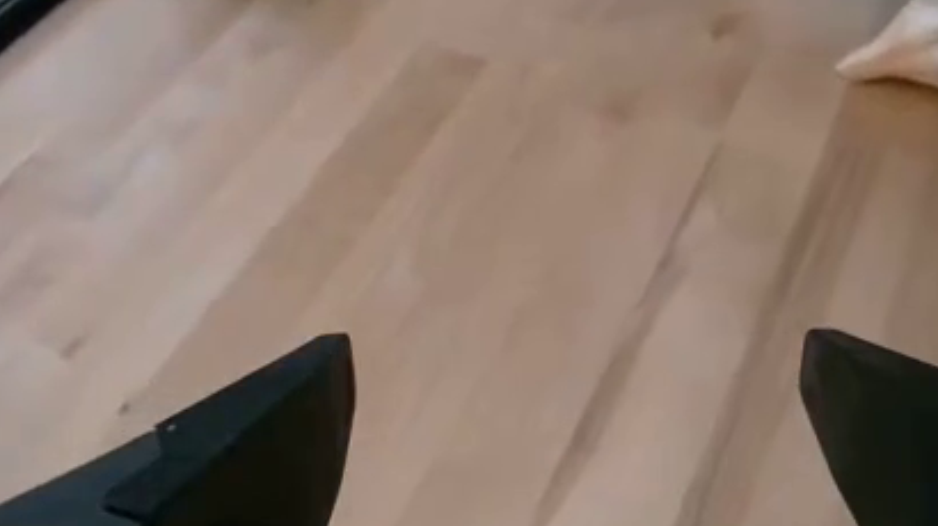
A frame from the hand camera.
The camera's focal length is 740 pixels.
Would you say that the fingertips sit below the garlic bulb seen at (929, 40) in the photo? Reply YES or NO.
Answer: YES
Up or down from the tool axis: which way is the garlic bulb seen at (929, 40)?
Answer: up
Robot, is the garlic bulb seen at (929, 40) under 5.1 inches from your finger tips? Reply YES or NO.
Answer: NO
